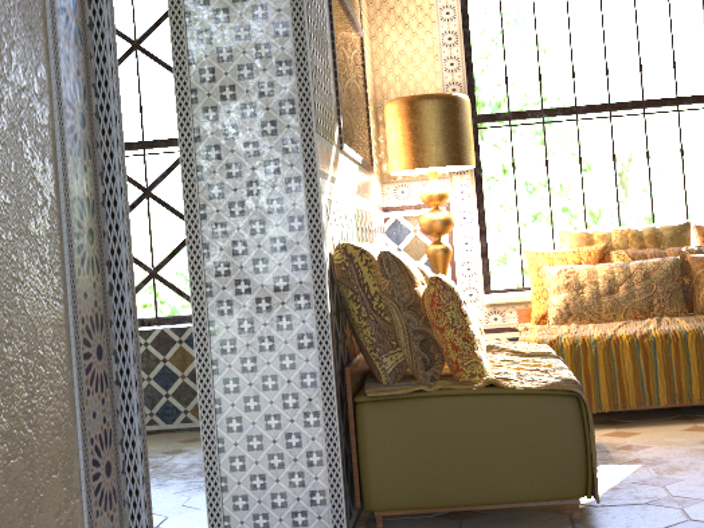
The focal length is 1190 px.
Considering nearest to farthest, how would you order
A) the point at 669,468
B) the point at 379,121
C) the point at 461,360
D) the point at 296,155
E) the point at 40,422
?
the point at 40,422
the point at 296,155
the point at 461,360
the point at 669,468
the point at 379,121

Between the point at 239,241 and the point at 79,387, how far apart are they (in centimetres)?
377

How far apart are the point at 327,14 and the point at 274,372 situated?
2.48m

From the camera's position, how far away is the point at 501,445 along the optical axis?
630 cm

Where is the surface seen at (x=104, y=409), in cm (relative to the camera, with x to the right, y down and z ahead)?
(-50, 29, 243)

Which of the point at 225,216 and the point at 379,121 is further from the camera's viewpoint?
the point at 379,121

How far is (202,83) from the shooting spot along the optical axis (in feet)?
19.9

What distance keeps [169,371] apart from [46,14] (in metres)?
9.13

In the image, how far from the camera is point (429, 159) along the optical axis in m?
9.80

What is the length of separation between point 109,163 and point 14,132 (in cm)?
49

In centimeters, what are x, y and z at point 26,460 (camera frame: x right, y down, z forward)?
(-55, 33, 202)

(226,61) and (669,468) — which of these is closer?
(226,61)

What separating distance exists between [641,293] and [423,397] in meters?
4.18

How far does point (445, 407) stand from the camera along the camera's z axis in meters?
6.33

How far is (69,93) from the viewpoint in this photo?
7.74ft

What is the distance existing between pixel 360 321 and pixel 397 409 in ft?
1.84

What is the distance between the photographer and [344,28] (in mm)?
9432

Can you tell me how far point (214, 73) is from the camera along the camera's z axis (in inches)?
238

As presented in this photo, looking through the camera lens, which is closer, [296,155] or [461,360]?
[296,155]

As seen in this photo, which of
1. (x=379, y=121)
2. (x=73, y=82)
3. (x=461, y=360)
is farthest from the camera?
(x=379, y=121)

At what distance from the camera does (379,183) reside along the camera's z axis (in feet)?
35.0

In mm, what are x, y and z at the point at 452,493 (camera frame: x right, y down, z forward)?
(530, 1215, 6332)

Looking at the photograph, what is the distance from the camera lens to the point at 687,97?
11633 millimetres
